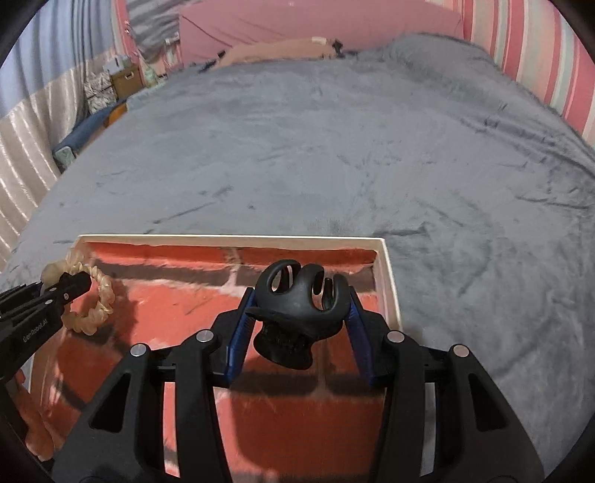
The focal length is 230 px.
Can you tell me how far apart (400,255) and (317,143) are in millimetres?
205

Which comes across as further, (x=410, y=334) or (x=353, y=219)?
(x=353, y=219)

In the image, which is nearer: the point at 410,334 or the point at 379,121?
the point at 410,334

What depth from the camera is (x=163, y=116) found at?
490 mm

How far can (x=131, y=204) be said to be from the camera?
0.263 metres

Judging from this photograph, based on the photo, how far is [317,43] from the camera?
1015 mm

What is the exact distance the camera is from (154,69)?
4.045 ft

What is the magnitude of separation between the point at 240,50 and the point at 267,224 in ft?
4.728

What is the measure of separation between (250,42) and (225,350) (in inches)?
65.08

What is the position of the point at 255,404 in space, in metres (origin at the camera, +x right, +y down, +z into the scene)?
(-0.028, 0.111, 0.121)

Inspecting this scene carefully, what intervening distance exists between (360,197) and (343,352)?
0.161 meters

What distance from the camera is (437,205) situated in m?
0.229

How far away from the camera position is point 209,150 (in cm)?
32.7

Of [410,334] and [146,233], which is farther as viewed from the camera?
[146,233]

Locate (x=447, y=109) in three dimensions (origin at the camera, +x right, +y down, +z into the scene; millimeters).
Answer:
(387, -327, 432)

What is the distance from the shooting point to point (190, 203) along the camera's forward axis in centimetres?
25.0

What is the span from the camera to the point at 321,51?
0.968m
